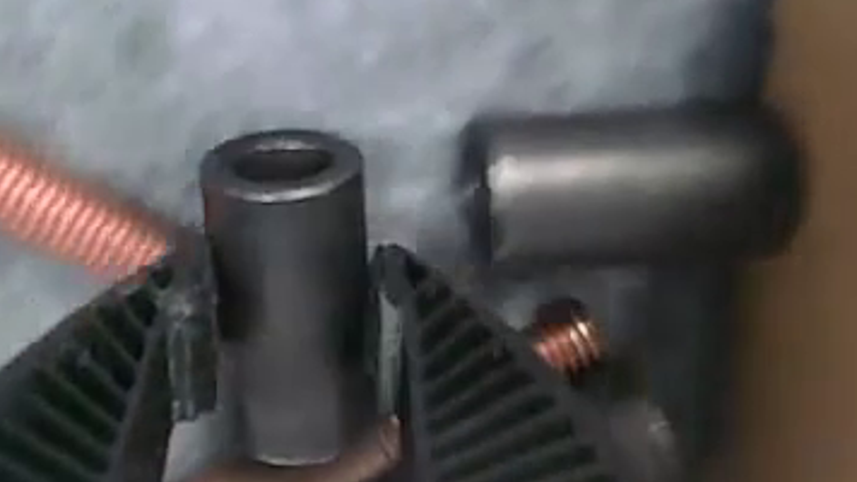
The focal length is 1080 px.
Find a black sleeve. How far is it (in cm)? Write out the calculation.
Pixel: (280, 283)
Edge pixels: (278, 132), (307, 463)
Span in the image = √((307 - 278)² + (463 - 132)²) = 332 px
True span ≈ 3.6 cm
Depth = focal length × true span / span in the image = 1080 × 3.6 / 332 = 11.7 cm
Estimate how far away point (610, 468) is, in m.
0.091
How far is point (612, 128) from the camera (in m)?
0.125
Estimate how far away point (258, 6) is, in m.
0.127
